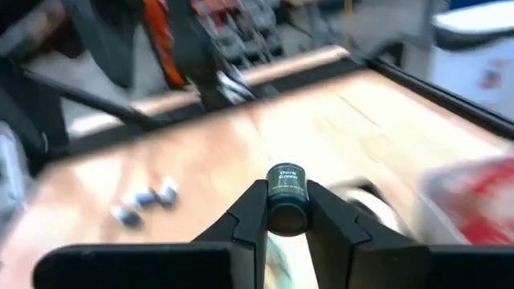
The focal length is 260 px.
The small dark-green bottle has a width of 0.014 m.
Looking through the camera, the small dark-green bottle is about 0.087 m away.
